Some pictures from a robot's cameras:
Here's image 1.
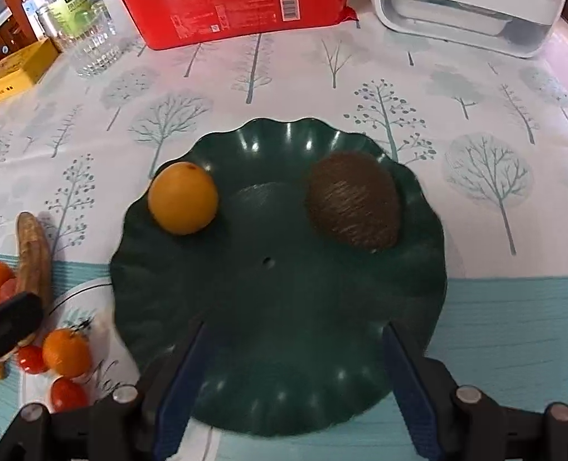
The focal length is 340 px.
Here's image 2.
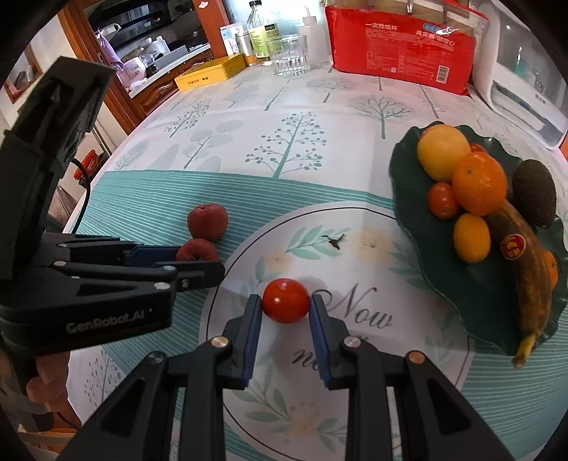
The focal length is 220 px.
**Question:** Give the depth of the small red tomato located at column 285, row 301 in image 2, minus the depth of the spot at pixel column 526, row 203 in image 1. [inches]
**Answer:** -5.3 inches

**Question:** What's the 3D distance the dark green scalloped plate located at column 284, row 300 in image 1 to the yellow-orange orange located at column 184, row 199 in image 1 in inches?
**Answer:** 3.9 inches

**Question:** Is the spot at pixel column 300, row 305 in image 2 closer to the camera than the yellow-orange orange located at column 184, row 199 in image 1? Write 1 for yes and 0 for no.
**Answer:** 1

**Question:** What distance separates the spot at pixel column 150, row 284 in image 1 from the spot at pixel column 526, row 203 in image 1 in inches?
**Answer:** 12.7 inches

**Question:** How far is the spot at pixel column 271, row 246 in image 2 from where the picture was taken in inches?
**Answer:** 6.6 inches

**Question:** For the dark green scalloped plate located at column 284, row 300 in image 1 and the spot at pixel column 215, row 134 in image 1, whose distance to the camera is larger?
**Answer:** The spot at pixel column 215, row 134 in image 1

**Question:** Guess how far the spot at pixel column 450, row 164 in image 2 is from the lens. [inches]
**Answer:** 5.1 inches

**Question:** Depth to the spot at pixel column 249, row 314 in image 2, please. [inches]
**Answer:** 4.0 inches

